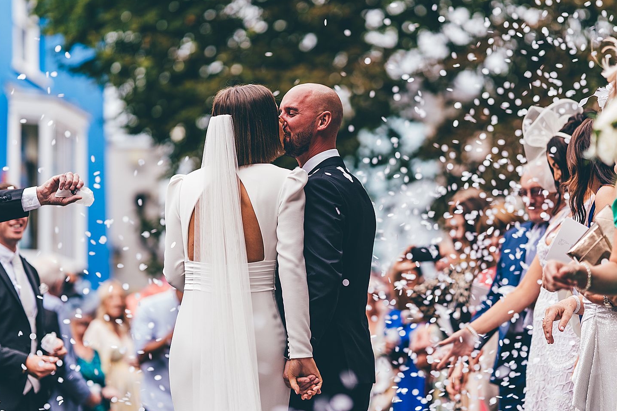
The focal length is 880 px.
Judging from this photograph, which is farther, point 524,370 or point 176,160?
point 176,160

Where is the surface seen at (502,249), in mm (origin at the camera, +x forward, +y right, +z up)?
(5774, 1282, -293)

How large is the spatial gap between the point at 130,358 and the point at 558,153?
15.4 ft

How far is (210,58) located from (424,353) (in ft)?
25.7

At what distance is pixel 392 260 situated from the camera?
5.95 m

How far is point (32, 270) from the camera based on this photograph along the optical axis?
18.8ft

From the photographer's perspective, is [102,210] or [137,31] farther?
[102,210]

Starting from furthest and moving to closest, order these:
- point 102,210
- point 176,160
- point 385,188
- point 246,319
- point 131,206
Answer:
point 131,206
point 102,210
point 176,160
point 385,188
point 246,319

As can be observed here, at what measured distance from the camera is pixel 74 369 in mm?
6685

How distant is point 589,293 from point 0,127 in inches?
520

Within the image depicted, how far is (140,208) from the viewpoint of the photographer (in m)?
11.6

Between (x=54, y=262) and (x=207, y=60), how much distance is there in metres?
6.01

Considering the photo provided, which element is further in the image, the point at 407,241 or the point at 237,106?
the point at 407,241

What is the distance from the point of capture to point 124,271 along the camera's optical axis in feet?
83.7

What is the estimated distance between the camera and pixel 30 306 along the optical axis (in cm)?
554

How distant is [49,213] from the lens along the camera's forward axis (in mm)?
17485

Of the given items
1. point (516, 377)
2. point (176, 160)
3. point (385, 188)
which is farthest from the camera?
point (176, 160)

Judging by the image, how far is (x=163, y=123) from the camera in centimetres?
1279

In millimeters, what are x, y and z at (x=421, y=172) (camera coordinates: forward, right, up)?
(11187, 1446, 423)

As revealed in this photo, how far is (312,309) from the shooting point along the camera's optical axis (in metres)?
3.93

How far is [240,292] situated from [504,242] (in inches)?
97.0

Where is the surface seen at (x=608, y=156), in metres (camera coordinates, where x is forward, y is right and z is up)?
(2.78, 0.96, 0.16)

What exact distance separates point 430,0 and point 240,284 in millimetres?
9431
